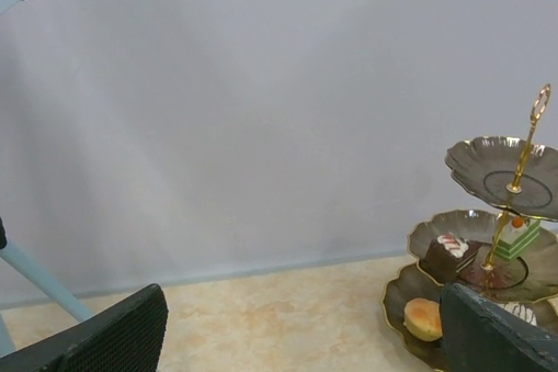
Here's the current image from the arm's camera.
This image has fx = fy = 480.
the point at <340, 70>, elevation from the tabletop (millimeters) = 311
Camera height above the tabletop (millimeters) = 489
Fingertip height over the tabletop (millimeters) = 389
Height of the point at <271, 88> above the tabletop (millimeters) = 291
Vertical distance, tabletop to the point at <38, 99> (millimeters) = 291
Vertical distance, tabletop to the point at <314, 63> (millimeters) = 322
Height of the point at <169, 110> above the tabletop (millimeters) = 268
